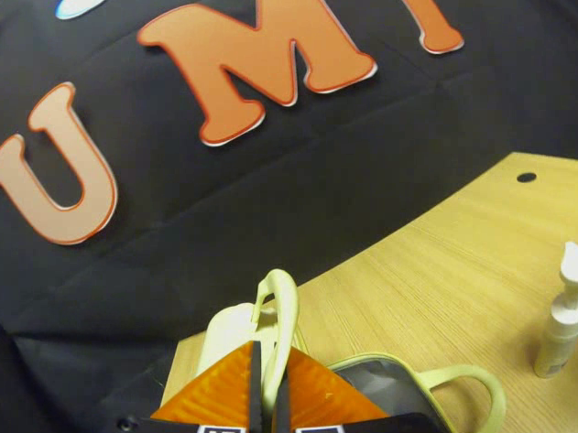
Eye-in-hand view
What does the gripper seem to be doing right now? handling a pale yellow-green item
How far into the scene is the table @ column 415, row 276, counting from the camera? Roughly 537 mm.
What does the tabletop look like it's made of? wood, or a wood-look laminate
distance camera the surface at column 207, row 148 Roughly 526 mm.
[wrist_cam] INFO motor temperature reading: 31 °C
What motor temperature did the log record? The log recorded a motor temperature of 31 °C.
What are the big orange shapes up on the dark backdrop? letters
